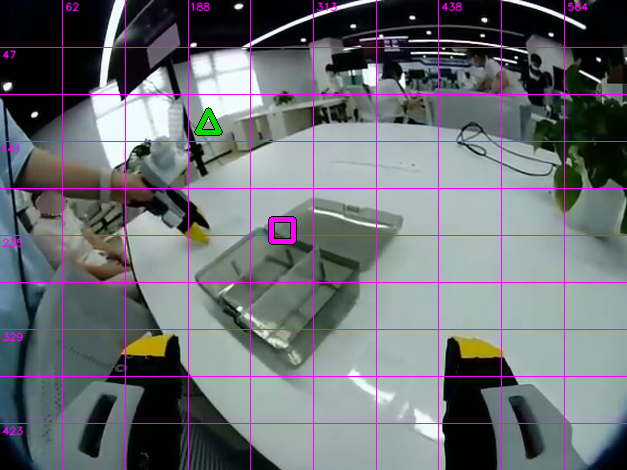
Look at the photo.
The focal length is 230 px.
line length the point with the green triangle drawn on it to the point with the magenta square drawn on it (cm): 499.8
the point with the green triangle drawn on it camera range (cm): 414.7
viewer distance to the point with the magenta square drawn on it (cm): 33.1
